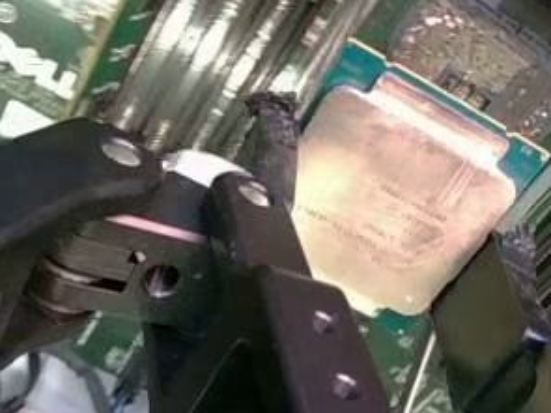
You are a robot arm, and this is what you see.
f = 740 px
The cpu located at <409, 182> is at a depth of 0.140 m.
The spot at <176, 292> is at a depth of 0.106 m.
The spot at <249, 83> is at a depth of 0.198 m.
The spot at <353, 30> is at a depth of 0.189 m.
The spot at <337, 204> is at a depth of 0.144 m.
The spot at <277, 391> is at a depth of 0.075 m.
